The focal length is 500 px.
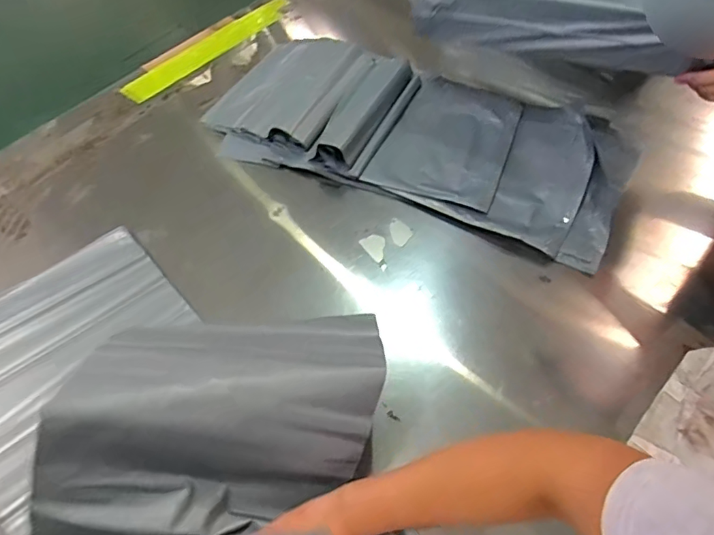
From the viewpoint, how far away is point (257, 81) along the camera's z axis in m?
1.106

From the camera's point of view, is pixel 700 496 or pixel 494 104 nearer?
pixel 700 496

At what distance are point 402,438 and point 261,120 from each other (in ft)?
2.270

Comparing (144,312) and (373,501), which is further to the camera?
(144,312)

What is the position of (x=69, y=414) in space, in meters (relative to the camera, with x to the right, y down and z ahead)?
(-0.266, 0.136, 0.462)

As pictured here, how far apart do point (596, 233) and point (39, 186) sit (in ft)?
3.341

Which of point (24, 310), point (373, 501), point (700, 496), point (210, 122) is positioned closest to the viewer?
point (700, 496)

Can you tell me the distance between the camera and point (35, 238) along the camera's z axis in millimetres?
876

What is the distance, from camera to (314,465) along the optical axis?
0.552m

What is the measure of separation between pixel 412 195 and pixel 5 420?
0.717m

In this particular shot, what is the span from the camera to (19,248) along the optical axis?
863 mm

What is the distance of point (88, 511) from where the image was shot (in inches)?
19.94

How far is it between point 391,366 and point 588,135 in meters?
0.587

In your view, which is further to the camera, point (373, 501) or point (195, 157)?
point (195, 157)

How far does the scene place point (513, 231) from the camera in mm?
855

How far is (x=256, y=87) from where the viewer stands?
1.090m

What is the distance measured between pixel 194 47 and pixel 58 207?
531 mm

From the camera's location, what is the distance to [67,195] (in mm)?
927

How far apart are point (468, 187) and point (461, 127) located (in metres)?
0.148

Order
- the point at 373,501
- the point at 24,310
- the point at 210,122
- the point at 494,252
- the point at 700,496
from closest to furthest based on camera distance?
the point at 700,496 < the point at 373,501 < the point at 24,310 < the point at 494,252 < the point at 210,122

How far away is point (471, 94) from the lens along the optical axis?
1.072 meters

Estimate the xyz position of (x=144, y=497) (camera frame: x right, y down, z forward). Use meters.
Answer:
(-0.224, 0.243, 0.527)

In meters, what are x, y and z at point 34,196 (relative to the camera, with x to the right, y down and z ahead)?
(-0.596, -0.132, 0.923)
